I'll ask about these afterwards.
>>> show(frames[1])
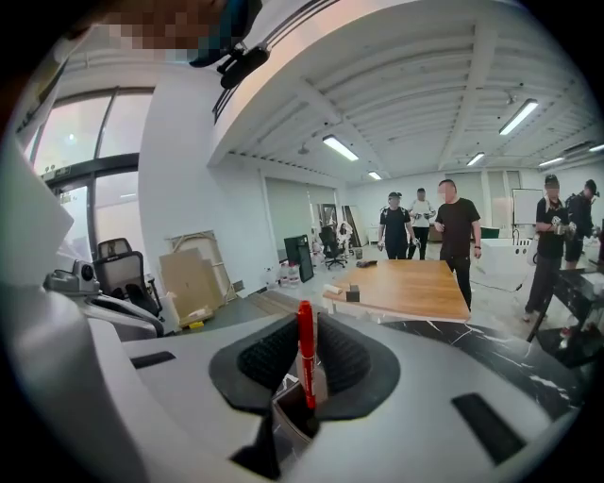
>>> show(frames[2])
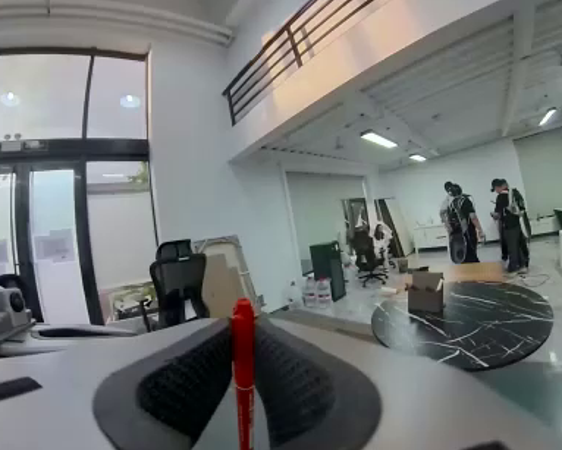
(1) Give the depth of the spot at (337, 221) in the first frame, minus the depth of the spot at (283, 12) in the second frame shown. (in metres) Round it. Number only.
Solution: 3.5
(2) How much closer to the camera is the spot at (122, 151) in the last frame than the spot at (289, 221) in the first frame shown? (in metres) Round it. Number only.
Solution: 1.3
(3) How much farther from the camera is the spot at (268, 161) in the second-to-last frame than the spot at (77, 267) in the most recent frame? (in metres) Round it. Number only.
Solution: 0.9
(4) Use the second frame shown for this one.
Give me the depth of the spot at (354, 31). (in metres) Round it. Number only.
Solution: 1.6
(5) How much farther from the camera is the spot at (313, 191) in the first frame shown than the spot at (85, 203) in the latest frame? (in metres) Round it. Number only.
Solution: 2.5
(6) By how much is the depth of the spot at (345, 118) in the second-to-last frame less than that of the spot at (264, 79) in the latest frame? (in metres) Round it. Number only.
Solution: 1.0
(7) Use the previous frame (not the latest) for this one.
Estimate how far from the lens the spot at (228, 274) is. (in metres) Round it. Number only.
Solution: 2.5
